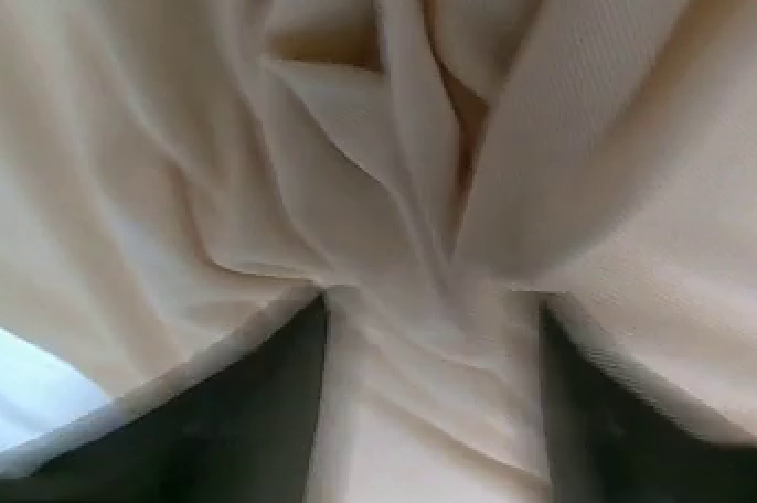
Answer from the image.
Q: After a 0.01 meters push forward along its pointing axis, is the end effector still shy of the cloth seen at (729, 9)?
A: Yes.
Q: How big is the sideways gap from the hand to the cloth seen at (729, 9), and which way, in m? Roughly is fine.
A: Right 0.05 meters.
